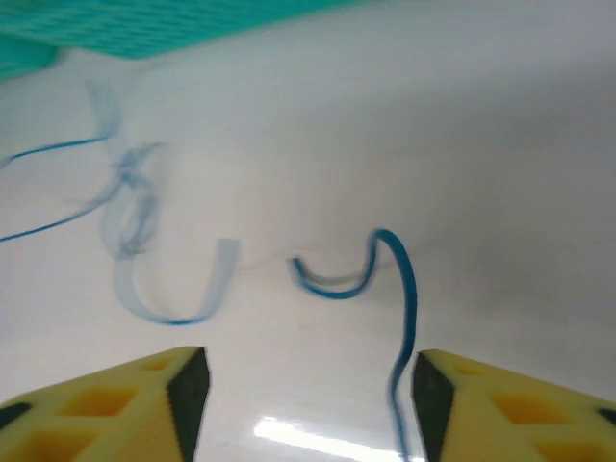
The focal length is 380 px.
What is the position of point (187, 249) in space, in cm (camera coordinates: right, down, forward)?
(-6.3, 1.0, 20.0)

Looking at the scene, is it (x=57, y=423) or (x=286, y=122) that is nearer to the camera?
(x=57, y=423)

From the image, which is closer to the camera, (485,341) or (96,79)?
(485,341)

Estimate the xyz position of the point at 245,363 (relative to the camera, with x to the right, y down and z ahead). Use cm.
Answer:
(-2.8, 6.2, 17.8)

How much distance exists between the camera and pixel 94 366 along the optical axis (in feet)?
0.744

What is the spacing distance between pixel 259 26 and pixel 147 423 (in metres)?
0.174

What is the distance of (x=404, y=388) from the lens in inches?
5.70

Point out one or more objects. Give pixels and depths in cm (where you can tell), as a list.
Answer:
- table [500,135]: 13.6 cm
- curled blue strand [411,293]

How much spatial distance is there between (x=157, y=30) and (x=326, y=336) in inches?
6.25

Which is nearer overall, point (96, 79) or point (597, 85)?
point (597, 85)

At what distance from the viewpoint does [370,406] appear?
150 millimetres

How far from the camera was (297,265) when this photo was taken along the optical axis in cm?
17.0

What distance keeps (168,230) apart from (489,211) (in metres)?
0.159

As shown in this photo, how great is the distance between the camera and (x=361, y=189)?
159 millimetres

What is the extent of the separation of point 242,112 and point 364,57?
6.6cm

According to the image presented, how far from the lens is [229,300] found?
18.5cm

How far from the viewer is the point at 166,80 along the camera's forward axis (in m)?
0.217

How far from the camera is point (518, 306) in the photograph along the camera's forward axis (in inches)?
5.11
